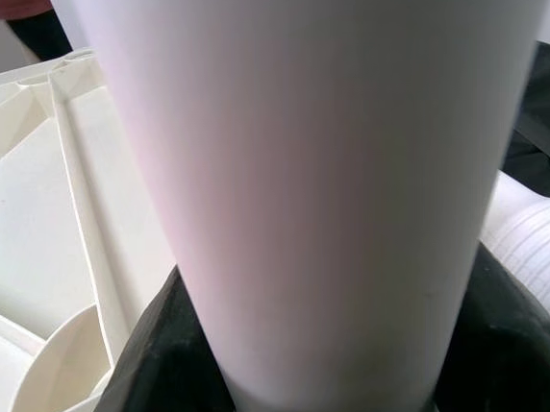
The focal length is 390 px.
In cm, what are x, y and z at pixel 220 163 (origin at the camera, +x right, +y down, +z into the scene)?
(-0.7, -0.5, 5.0)

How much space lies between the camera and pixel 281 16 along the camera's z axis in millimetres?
40

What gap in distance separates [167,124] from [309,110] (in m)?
0.02

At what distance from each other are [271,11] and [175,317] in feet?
0.15

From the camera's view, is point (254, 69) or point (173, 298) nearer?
point (254, 69)

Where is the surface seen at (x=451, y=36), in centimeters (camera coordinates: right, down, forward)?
(2.0, -1.9, 4.2)

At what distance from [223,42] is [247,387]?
0.161 ft

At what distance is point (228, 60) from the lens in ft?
0.14

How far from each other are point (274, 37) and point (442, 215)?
0.111ft

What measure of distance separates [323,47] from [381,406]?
0.05 meters

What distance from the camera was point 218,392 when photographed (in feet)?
0.20

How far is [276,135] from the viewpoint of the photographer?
4.7cm

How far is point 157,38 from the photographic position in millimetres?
44

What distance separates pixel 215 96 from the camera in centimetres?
4.6

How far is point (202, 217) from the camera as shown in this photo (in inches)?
2.19

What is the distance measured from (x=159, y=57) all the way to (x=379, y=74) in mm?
25

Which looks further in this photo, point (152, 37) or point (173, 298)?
point (173, 298)

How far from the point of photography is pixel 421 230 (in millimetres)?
56

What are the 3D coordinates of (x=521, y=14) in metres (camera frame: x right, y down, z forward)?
(0.028, -0.022, 0.043)

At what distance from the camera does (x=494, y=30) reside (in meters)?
0.04
